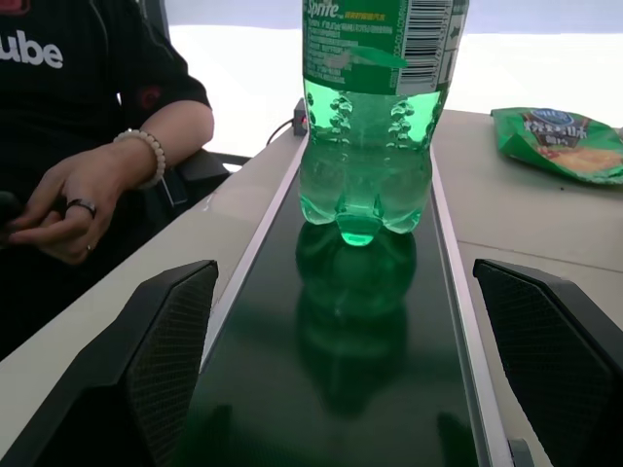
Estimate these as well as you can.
What is the distance between the camera and the spot at pixel column 114, row 165? Measure in centimetres. Digits only. 44.0
How far does the camera sit from the spot at pixel column 242, row 306? Measure in centimetres. Digits only. 14.3
What depth would a depth sensor at the camera report for the spot at pixel column 168, row 334? Measure in centimetres. Digits only. 7.0
depth check: the spot at pixel column 434, row 55 beyond the spot at pixel column 204, row 112? no
Is the gap between the camera and the spot at pixel column 594, row 310 smaller than 4 centimetres? no
Determine the distance from the spot at pixel column 242, row 306 to the spot at pixel column 107, row 165. Measure in centimetres. Digits only. 37.0
How far is it from the spot at pixel column 168, row 334 over to the spot at pixel column 594, row 310? Measure in centimetres. Digits only. 7.7
